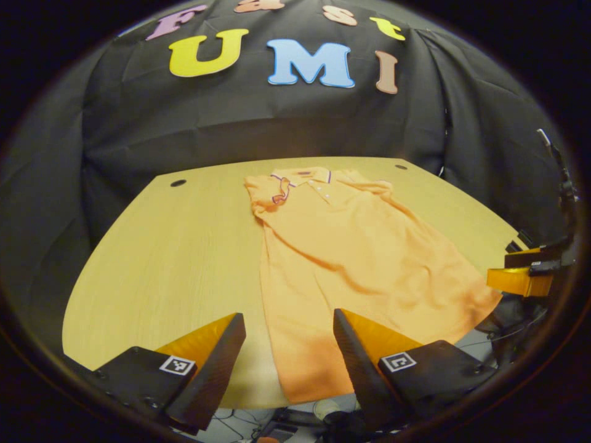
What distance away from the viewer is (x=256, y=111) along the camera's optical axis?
2.104 ft

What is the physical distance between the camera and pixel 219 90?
1.815 feet

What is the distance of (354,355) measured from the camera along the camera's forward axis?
0.267ft

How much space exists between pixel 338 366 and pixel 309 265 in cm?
17.2

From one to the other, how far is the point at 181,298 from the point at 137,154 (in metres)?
0.79

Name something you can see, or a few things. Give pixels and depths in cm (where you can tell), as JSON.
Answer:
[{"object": "dark trimmed cuff", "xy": [281, 193]}, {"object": "tabletop", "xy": [157, 258], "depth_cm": 28.8}, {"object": "shirt", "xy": [348, 258], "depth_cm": 29.6}]

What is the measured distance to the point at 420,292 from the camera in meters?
0.23

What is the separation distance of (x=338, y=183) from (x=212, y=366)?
550mm

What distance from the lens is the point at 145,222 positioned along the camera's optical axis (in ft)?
1.27

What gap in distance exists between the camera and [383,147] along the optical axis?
0.84 m

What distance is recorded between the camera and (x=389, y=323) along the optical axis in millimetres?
196

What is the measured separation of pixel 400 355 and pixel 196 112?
0.88 m

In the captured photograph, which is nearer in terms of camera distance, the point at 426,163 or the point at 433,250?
the point at 433,250

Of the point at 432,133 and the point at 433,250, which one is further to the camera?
the point at 432,133

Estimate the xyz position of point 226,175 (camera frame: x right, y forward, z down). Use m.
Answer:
(-0.237, 0.631, -0.181)

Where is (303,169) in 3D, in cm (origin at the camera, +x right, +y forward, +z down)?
(2.6, 63.3, -19.6)

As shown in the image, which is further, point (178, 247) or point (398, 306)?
point (178, 247)

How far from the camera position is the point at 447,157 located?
0.75 meters
